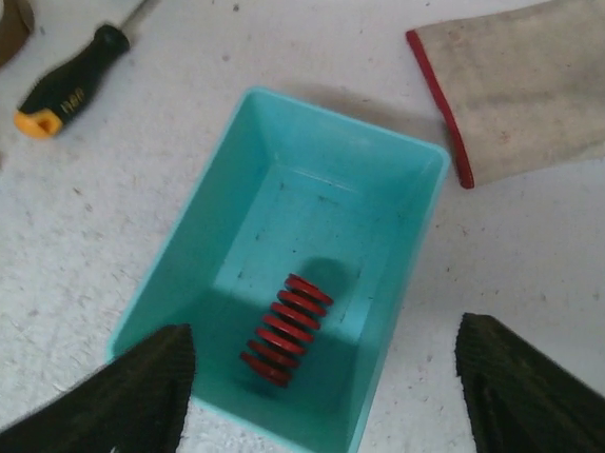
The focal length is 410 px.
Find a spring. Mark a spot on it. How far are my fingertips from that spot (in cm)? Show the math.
Where the fingertips would meet: pixel (318, 339), depth ≈ 9.6 cm
Spring: pixel (286, 334), depth ≈ 20.9 cm
Forward = object depth - fingertip depth = 20.9 - 9.6 = 11.3 cm
Right of the fingertips ≈ -1.5 cm
Down from the fingertips ≈ 3.7 cm
Distance = √(forward² + right² + down²) = √(11.3² + (-1.5)² + 3.7²) = 12.0 cm
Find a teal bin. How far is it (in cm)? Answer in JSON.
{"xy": [311, 192], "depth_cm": 26.2}
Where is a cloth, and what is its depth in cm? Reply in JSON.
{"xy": [545, 84], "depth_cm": 27.1}
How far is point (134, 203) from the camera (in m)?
0.263
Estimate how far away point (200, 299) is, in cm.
23.3
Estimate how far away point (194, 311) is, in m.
0.229
